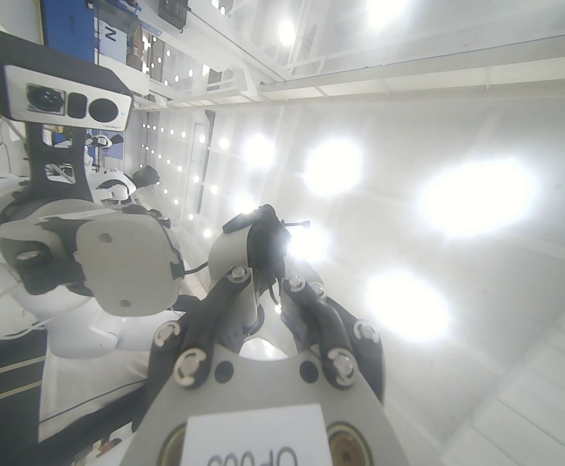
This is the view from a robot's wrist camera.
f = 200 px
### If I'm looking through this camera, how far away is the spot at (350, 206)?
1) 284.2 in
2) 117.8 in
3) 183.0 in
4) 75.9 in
3

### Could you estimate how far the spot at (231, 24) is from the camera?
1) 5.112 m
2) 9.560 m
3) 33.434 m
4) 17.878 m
1

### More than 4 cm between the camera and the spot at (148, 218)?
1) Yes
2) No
1

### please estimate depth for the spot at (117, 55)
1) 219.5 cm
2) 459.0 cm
2

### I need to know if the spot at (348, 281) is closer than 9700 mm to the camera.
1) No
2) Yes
2

